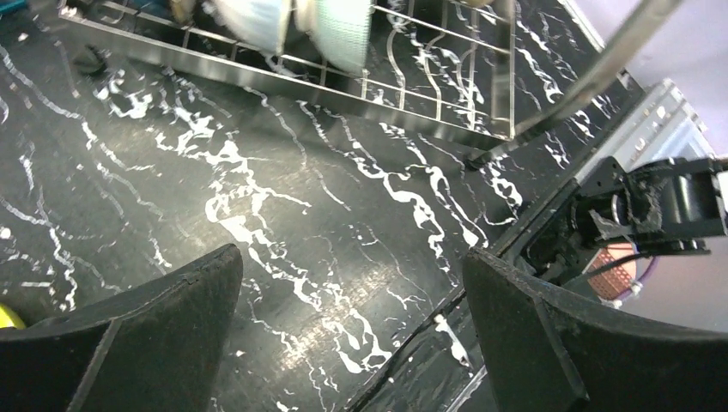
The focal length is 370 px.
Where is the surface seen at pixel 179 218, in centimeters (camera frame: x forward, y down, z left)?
(31.3, 0.8, 15.0)

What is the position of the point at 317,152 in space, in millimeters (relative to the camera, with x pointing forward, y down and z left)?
(362, -56, 39)

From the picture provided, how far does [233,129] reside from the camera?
34.1 centimetres

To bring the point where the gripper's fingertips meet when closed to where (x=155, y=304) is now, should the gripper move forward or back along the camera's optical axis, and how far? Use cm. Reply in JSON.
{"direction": "back", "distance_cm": 6.3}

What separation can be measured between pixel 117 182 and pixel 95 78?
0.09 metres

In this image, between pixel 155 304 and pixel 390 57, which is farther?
pixel 390 57

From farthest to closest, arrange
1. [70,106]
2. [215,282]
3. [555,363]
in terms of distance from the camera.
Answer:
[70,106], [215,282], [555,363]

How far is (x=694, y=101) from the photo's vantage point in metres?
0.54

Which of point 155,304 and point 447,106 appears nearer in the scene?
point 155,304

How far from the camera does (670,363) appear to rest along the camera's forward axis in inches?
2.03

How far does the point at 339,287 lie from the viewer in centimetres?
34.4

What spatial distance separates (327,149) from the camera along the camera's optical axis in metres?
0.36

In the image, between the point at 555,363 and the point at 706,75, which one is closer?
the point at 555,363

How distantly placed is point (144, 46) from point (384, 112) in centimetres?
18.7

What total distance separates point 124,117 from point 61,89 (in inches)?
2.04

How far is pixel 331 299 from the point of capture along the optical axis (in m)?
0.34

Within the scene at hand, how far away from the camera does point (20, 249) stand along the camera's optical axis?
10.83 inches

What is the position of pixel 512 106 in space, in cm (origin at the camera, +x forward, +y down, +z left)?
(34.3, -9.5, -14.4)

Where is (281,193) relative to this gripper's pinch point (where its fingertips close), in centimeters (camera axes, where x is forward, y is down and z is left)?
(19.4, -3.2, 6.8)

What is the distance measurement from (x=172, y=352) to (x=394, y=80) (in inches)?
14.47

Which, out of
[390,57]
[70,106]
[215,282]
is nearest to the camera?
[215,282]

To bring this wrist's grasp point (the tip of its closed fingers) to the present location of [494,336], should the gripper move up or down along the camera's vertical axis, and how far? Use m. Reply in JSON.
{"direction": "down", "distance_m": 0.023}

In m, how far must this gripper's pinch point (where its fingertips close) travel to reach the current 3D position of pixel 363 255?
0.21

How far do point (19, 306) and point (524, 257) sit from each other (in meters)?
0.46

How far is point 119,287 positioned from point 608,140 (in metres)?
0.58

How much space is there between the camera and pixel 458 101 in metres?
0.42

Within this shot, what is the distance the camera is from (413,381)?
1.150 feet
